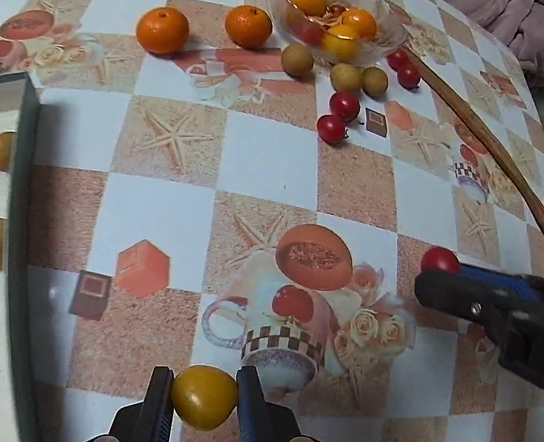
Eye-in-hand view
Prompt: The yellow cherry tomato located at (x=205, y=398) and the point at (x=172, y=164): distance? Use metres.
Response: 0.15 m

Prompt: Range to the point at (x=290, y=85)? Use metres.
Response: 0.27 m

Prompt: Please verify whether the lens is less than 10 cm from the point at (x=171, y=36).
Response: no

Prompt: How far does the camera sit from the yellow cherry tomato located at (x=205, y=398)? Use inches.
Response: 4 in

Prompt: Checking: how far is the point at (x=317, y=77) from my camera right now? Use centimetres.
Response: 28 cm

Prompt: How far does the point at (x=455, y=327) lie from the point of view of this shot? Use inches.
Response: 10 in

